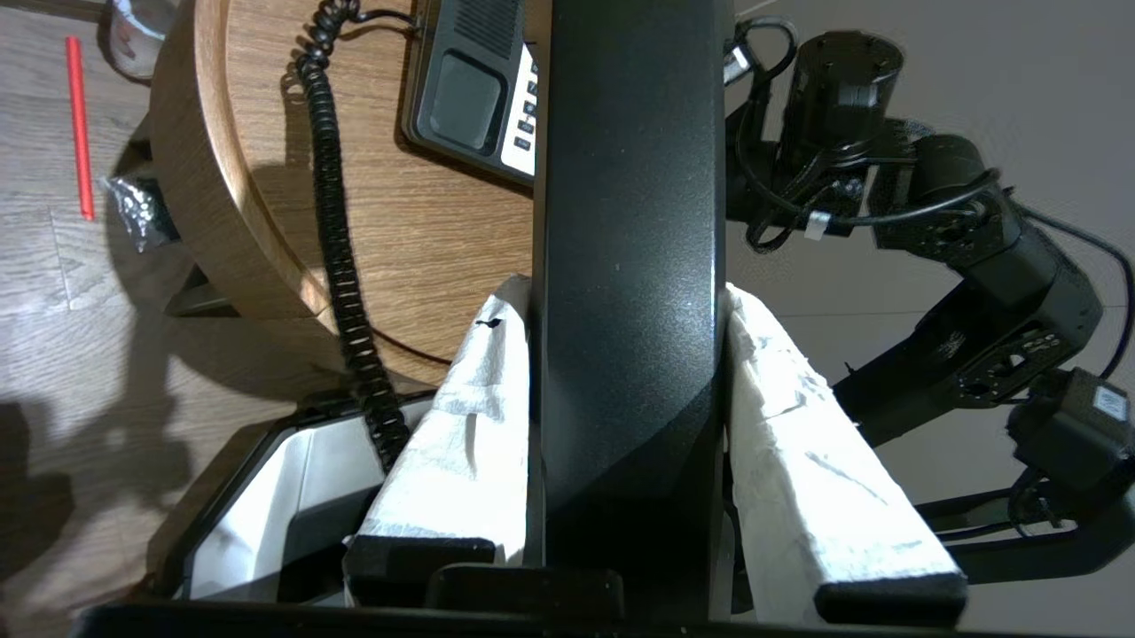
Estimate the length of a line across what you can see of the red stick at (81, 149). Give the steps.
Actual size ~ 24.2 cm
Endpoints: (72, 37), (87, 219)
Size in the image = sqrt((87 - 72)**2 + (219 - 37)**2) = 183 px
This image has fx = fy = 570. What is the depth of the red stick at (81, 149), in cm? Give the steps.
Distance = focal length * actual size / size in the image = 570 * 24.2 / 183 = 75.4 cm
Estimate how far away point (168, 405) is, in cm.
81.0
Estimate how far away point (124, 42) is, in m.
0.71
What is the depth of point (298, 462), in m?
0.66
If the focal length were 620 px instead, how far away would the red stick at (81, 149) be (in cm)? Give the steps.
Distance = focal length * actual size / size in the image = 620 * 24.2 / 183 = 82.0 cm
